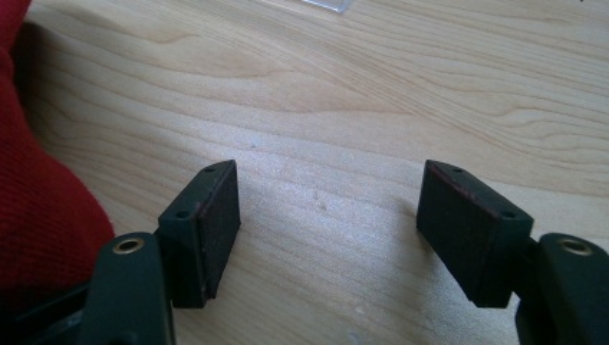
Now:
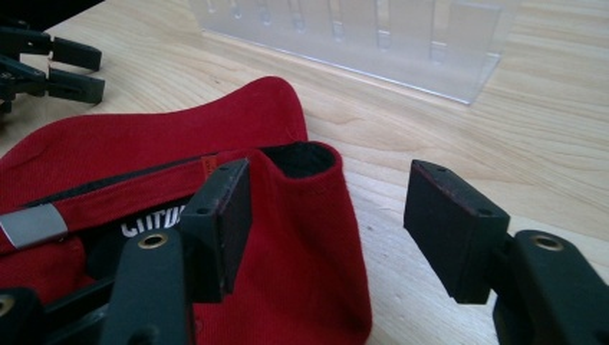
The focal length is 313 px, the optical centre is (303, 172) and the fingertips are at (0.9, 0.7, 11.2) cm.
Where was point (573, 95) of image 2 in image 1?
[459, 2]
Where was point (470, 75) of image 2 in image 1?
out of view
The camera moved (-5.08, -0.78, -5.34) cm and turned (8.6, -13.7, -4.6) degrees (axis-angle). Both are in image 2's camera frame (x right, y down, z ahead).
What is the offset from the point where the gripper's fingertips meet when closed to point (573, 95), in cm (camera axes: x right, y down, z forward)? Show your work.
Same point in image 1: (459, 2)
Lens distortion: small
Corrected for the turn = (459, 2) rotated by (-8.6, 13.7, 4.6) degrees = (565, 53)
Shift in y = 53 - 95 = -42 px
Pixels from centre = 53 - 172 = -119 px
Depth = (focal length * move down - pixels from centre * move ahead) / shift = (313 * (-0.78) - (-119) * (-5.34)) / (-42) = (-244.14 - 635.46) / (-42) = -879.6 / (-42) = 20.9 cm
Right of the camera ~ 18.2 cm
Down from the camera ~ -5.2 cm
Offset = (right, down, depth) - fingertips = (18.2, -5.2, 20.9) - (0.9, 0.7, 11.2) = (17.3, -5.9, 9.7) cm
Between the fingers? no
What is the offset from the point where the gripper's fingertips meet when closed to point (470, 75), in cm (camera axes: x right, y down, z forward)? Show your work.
Same point in image 1: out of view, so can't triangulate
Depth ~ 20.0 cm
Right of the camera = (x - centre x) * depth / focal length = (470 - 303) * 20.0 / 313 = 10.7 cm
Down from the camera = (y - centre y) * depth / focal length = (75 - 172) * 20.0 / 313 = -6.2 cm
Offset = (right, down, depth) - fingertips = (10.7, -6.2, 20.0) - (0.9, 0.7, 11.2) = (9.8, -6.9, 8.8) cm
Between the fingers? no
